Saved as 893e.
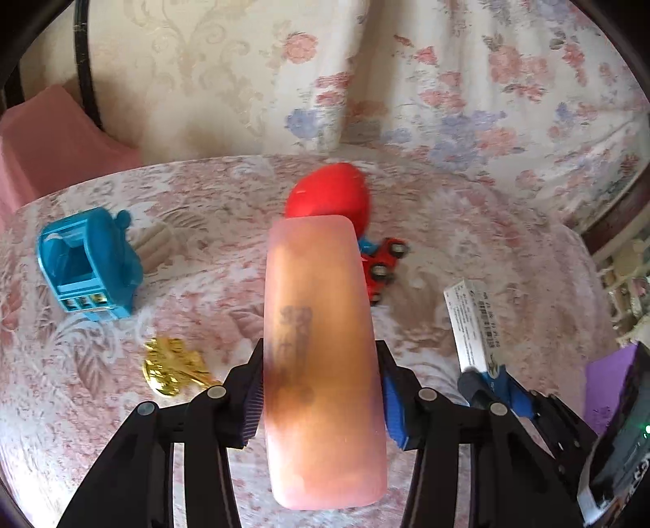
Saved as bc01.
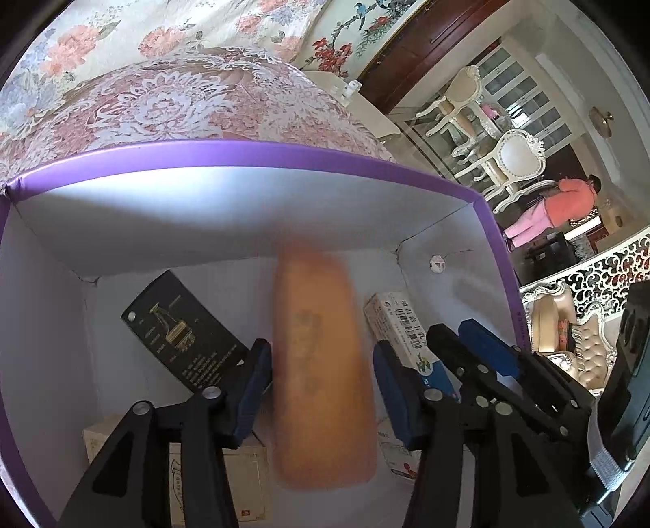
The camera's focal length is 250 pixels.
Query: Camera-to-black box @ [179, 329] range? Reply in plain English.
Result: That's 11.0 cm.
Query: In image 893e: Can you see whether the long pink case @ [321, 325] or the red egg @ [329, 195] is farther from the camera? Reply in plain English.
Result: The red egg lies farther out.
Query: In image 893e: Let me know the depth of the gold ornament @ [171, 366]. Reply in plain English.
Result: It's roughly 12.4 cm from the lens.
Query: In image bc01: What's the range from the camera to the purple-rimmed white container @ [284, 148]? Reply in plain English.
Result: The purple-rimmed white container @ [284, 148] sits about 8.9 cm away.
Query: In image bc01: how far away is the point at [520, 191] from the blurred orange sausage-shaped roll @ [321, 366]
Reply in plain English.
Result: approx 340.6 cm
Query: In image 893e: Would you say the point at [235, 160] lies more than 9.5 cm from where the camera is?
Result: yep
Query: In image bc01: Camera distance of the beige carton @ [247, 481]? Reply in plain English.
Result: The depth is 12.8 cm.
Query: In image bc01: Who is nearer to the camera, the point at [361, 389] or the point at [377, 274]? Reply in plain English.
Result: The point at [361, 389] is closest.
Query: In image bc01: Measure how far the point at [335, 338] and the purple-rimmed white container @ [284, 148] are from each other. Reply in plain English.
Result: About 9.2 cm apart.
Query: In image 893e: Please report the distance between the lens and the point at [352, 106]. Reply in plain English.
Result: It's about 39.2 cm away.
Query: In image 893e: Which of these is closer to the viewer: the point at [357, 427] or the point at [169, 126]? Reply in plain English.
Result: The closer one is the point at [357, 427].
